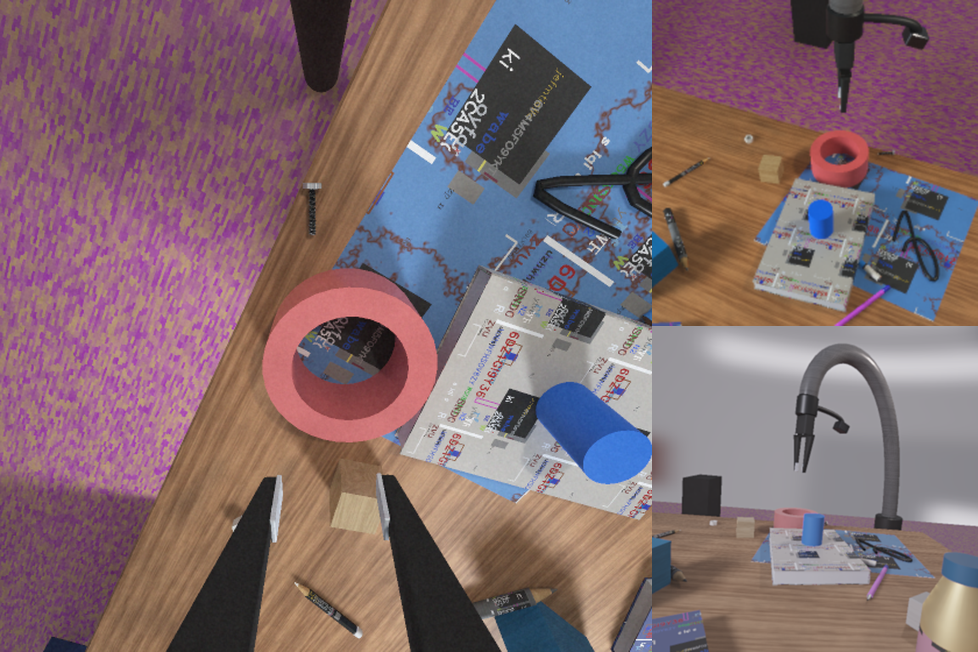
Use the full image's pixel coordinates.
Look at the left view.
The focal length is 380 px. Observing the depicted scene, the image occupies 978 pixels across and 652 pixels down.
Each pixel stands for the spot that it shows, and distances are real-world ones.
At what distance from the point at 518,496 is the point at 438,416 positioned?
0.468ft

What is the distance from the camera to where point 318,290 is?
0.771 feet

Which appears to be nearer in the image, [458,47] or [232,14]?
[458,47]

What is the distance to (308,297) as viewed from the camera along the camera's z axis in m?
0.232

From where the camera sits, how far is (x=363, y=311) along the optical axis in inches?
9.22

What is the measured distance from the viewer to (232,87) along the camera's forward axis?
3.284 feet

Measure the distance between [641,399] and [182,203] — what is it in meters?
1.122

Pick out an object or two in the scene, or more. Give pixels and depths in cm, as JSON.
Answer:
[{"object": "bolt", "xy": [313, 205], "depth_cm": 25.0}, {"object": "block", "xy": [354, 498], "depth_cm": 30.3}, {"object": "pencil", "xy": [329, 610], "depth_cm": 40.2}, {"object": "book", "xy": [509, 379], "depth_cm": 28.1}, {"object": "cylinder", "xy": [593, 433], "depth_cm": 23.7}, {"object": "marker", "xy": [512, 601], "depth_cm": 39.3}]

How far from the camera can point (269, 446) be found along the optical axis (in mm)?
331

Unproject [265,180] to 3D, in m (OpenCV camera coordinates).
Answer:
(-0.169, -0.409, 1.087)

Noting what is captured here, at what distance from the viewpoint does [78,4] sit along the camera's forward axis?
93.2 cm

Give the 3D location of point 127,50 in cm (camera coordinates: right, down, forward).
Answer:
(-49.9, -69.3, 96.8)

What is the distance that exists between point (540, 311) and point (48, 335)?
144.7 centimetres

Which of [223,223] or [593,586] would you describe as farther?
[223,223]

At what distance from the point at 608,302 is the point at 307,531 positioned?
32.4cm

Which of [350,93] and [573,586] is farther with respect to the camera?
[573,586]

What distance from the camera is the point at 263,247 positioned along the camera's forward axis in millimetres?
1156

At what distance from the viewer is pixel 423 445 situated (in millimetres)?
302
